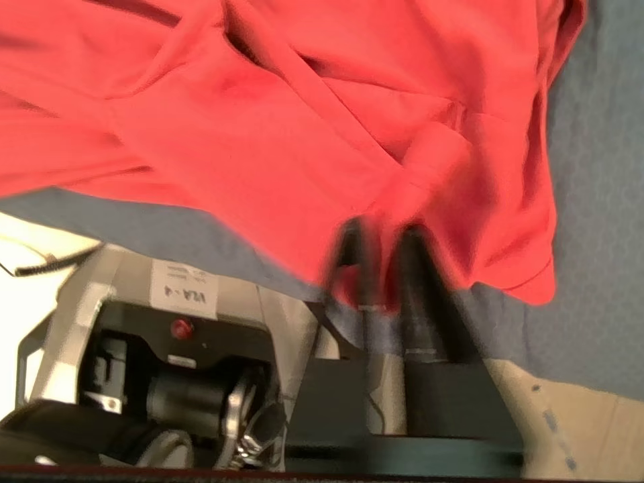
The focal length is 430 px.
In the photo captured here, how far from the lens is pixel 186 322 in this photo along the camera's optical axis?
0.65 metres

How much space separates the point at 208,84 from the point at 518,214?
14.6cm

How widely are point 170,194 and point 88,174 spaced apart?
0.04 metres

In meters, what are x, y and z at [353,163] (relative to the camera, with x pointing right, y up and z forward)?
(0.014, 0.033, 0.185)

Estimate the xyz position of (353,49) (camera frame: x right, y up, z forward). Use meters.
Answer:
(0.013, 0.080, 0.181)

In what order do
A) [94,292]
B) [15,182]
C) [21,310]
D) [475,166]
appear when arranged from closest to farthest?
[475,166] < [15,182] < [94,292] < [21,310]

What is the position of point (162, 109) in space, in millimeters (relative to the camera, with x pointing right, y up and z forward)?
(-72, 60, 200)

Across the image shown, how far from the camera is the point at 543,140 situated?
7.36 inches

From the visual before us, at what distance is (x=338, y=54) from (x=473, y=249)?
0.321 feet

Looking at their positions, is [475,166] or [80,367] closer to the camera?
[475,166]

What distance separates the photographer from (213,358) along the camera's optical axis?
25.71 inches

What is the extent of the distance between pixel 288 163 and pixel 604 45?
0.15 meters

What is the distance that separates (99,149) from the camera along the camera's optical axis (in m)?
0.23

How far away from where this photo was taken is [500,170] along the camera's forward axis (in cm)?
16.6

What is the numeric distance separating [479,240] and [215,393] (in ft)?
1.99

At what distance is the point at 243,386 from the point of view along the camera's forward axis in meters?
0.67

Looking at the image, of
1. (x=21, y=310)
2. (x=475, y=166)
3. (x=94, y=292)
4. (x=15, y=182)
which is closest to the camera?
(x=475, y=166)

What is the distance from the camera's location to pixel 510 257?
187mm

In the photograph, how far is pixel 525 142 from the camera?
0.17 meters

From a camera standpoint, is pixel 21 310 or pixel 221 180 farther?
pixel 21 310

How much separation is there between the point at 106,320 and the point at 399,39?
64.8cm

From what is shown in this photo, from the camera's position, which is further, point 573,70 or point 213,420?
point 213,420

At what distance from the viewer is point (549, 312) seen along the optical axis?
0.664 feet
